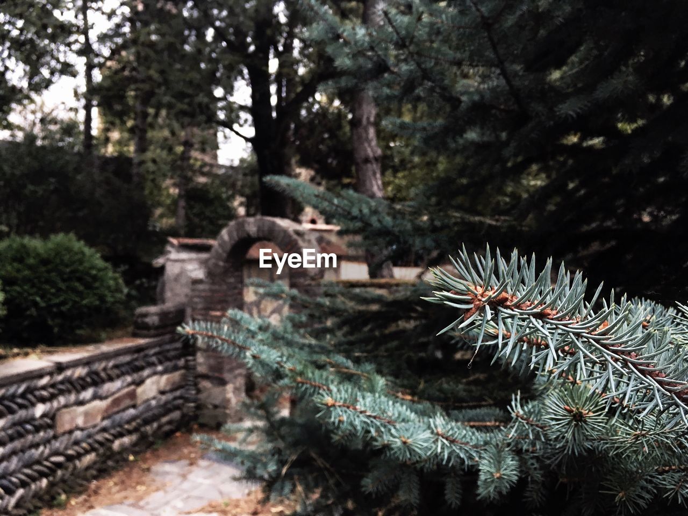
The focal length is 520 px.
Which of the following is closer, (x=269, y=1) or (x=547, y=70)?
(x=547, y=70)

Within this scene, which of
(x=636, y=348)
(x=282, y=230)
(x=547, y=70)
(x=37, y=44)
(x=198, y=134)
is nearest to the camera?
(x=636, y=348)

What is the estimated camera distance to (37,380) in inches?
121

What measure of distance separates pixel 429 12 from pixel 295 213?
6550mm

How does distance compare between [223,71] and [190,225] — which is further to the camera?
[190,225]

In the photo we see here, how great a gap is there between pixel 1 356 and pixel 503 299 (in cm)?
371

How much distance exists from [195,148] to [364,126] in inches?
148

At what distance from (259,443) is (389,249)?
822mm

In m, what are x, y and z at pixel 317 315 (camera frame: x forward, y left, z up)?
(1.59, 0.08, -0.17)

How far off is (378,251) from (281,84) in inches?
230

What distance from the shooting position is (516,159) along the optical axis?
1.25 m

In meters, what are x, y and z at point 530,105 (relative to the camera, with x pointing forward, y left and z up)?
(1.10, -0.39, 0.32)

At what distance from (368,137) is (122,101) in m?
3.46

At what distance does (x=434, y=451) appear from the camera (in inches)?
29.0

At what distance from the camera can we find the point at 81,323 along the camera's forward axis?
12.8 ft

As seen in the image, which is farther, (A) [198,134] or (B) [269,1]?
(A) [198,134]

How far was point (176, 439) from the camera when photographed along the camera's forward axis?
4.34 meters

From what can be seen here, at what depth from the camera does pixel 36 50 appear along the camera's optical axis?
5.12 meters

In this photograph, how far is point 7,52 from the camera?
5.04 metres

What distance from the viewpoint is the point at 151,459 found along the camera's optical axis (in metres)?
3.93

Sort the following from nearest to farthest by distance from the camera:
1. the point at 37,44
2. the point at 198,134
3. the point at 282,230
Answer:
the point at 282,230 < the point at 37,44 < the point at 198,134

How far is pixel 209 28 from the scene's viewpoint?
6496 millimetres

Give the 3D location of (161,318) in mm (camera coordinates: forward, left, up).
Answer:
(4312, 1506, -499)
